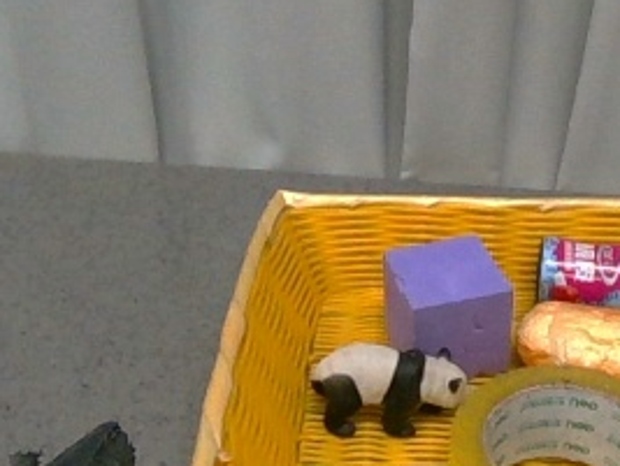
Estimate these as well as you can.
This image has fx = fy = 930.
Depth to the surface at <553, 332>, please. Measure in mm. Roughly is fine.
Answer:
approximately 486 mm
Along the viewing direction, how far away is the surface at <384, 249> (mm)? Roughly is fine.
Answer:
approximately 596 mm
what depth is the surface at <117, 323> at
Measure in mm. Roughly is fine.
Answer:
approximately 591 mm
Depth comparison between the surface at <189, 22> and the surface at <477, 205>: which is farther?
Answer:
the surface at <189, 22>
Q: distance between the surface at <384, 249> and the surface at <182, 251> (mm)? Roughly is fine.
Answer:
approximately 152 mm
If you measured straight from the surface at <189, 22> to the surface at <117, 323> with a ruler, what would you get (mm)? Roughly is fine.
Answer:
approximately 260 mm
